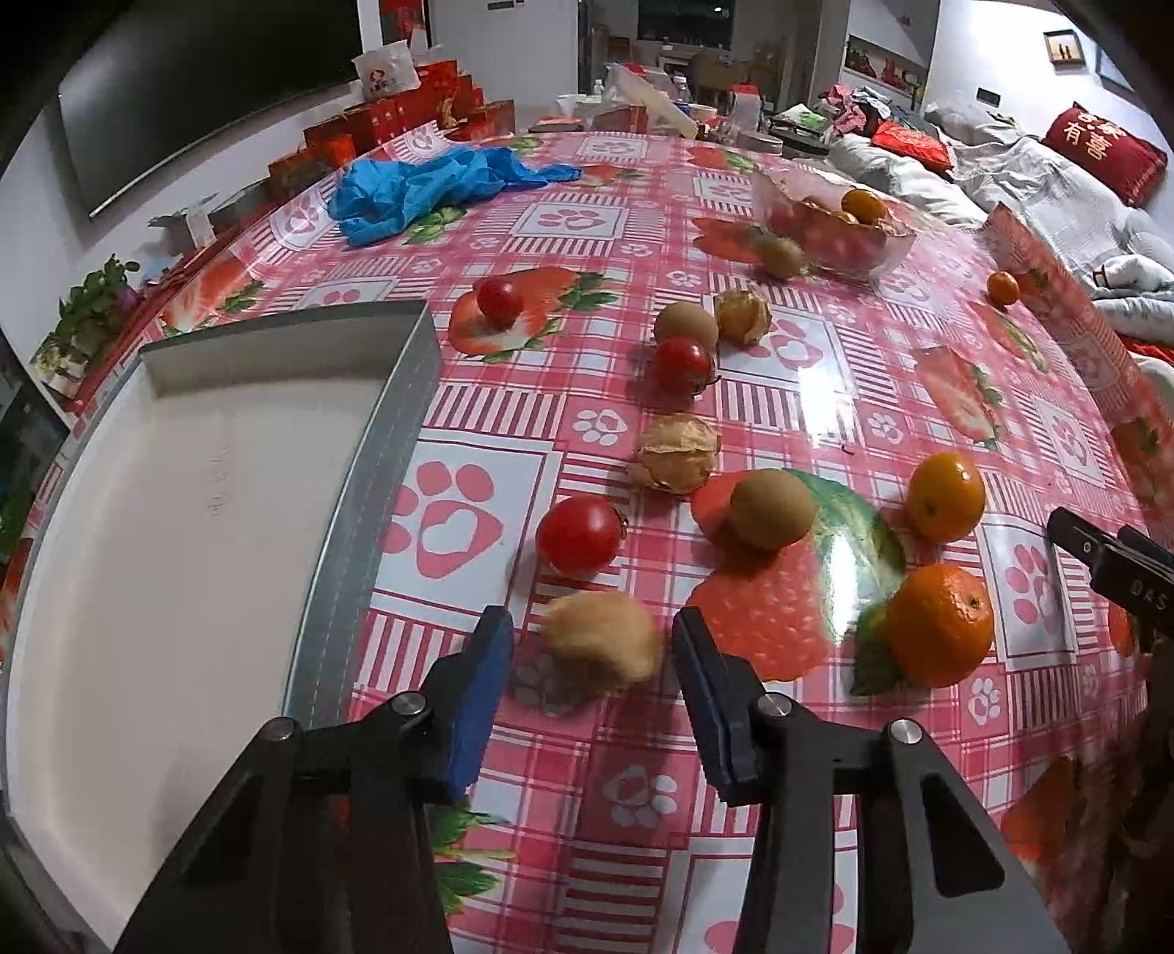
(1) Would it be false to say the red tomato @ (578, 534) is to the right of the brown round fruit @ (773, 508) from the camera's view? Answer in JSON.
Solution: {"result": "yes"}
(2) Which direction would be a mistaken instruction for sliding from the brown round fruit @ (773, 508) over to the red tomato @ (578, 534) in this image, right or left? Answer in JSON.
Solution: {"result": "right"}
